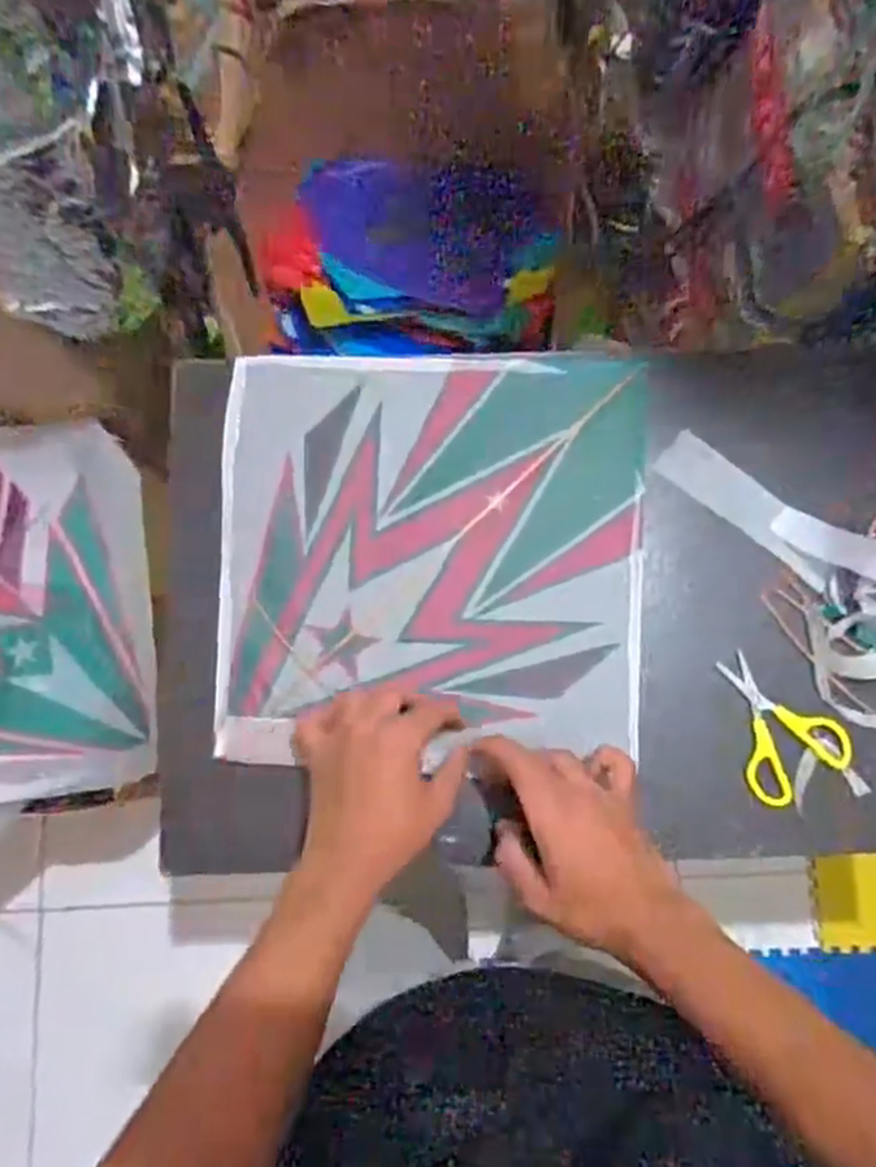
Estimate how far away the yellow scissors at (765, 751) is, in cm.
61.2
